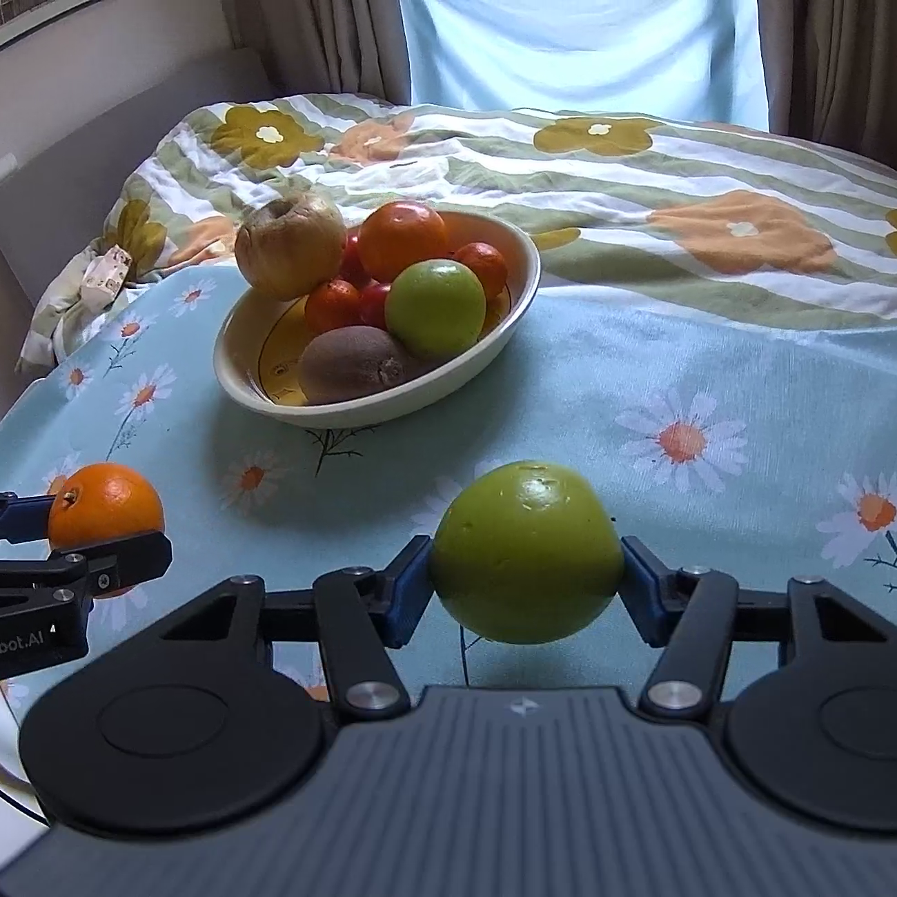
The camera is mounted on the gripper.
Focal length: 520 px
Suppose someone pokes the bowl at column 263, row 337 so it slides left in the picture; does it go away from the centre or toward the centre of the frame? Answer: away from the centre
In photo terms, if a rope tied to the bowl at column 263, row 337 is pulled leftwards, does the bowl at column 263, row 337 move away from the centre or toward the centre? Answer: away from the centre
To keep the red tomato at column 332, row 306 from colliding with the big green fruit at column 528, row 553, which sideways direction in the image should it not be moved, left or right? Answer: right
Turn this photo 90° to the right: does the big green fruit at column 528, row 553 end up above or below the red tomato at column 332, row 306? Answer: below
